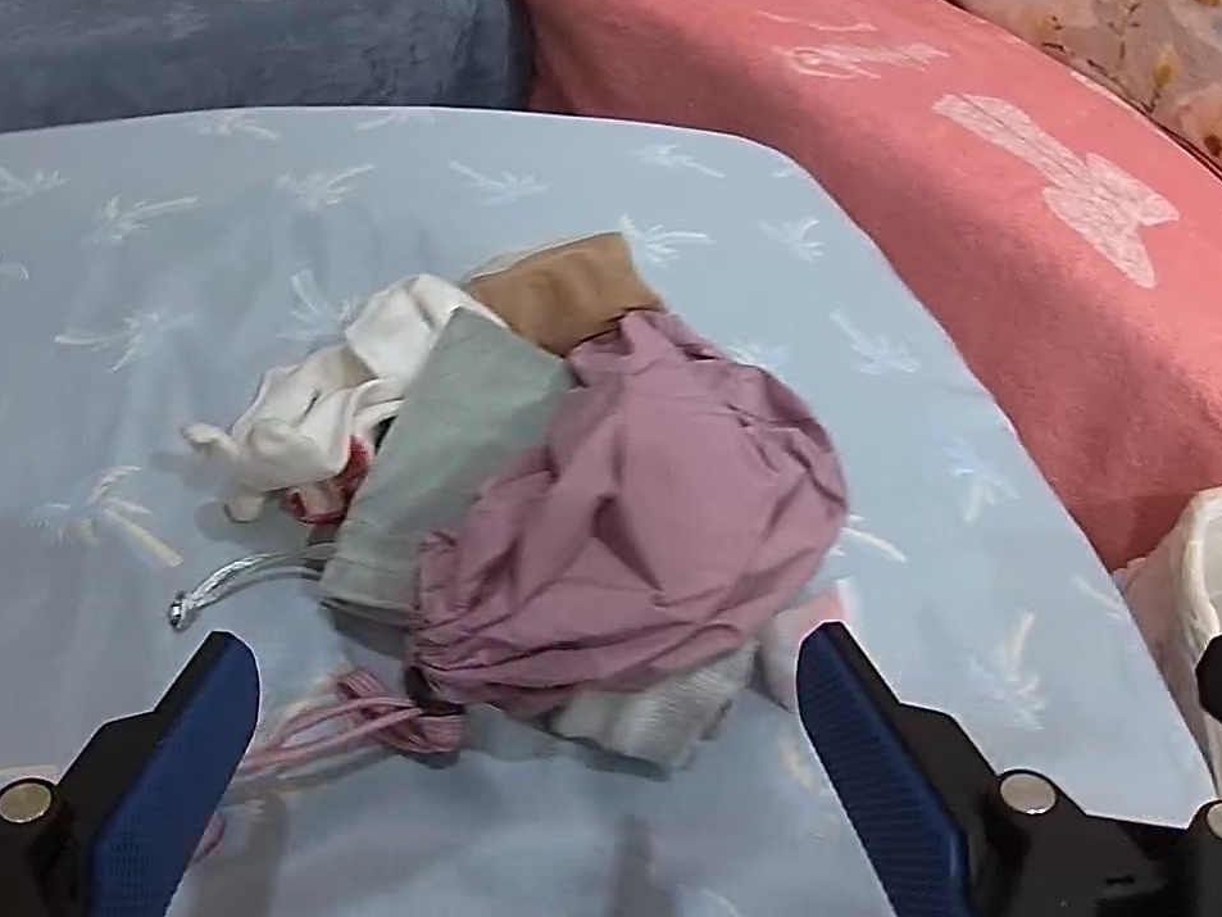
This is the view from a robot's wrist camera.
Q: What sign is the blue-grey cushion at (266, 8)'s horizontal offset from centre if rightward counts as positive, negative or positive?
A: negative
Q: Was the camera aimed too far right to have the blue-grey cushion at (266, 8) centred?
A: yes
